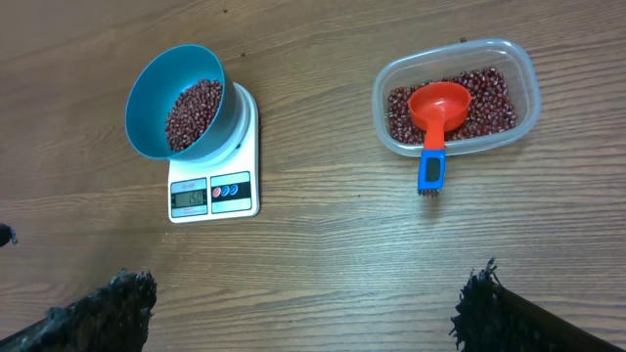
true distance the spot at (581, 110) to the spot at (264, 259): 417 mm.
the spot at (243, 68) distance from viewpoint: 530 mm.
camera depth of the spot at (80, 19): 742 mm.
